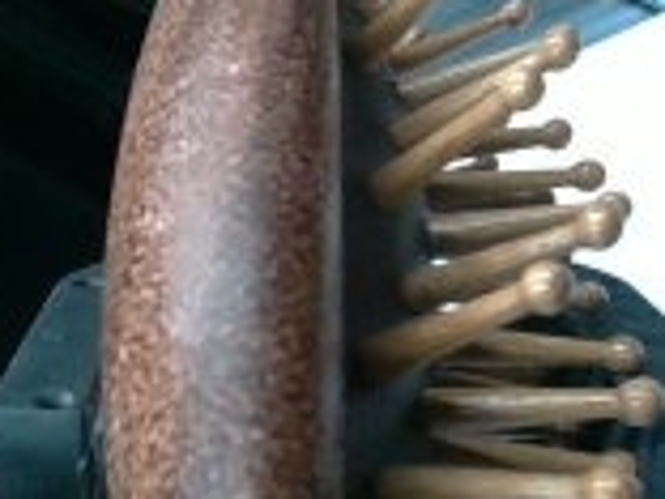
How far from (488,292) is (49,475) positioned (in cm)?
4.0

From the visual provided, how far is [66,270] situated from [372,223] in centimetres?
160.3

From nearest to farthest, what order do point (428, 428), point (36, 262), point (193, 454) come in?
point (193, 454) < point (428, 428) < point (36, 262)

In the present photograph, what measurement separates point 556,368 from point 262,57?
0.04m

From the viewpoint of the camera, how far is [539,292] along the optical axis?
73 mm

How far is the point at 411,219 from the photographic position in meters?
0.09

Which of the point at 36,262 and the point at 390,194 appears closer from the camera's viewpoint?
the point at 390,194

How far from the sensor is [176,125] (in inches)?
2.53

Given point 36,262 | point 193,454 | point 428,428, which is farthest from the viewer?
point 36,262

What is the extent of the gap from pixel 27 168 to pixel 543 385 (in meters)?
1.62

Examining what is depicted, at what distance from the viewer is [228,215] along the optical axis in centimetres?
6.1

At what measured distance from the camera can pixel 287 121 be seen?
0.06 m

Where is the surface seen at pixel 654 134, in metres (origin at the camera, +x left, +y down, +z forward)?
(-0.130, -0.047, 0.391)

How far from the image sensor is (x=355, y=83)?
0.09 metres

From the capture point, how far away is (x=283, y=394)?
58 millimetres

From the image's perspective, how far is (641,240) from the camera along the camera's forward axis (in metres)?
0.37

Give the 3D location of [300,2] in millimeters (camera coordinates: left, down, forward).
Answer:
(2, -18, 69)

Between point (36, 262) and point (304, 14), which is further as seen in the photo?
point (36, 262)

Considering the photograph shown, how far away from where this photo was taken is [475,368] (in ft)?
0.28

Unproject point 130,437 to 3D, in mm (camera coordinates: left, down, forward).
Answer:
(13, 12, 60)
